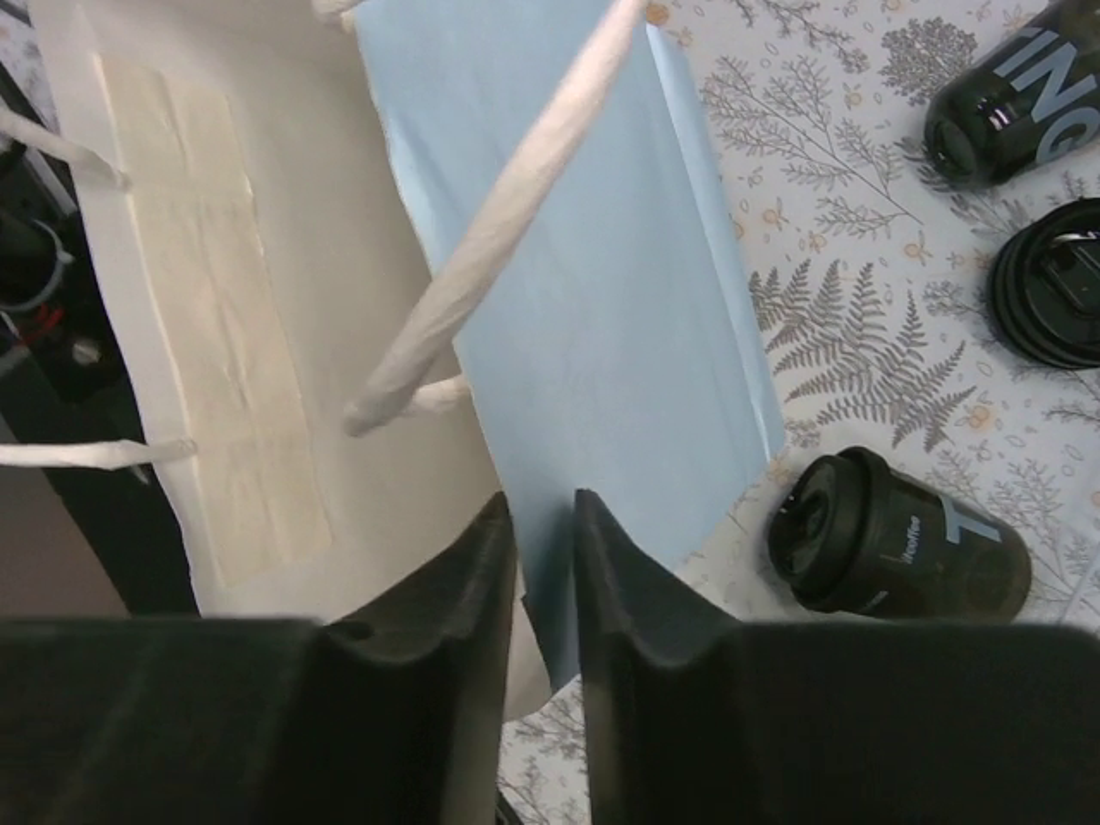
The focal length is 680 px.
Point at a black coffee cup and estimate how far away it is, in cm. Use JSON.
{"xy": [1021, 110], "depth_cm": 35.3}
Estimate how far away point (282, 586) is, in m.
0.21
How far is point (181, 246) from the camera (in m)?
0.21
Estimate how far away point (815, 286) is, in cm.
41.7
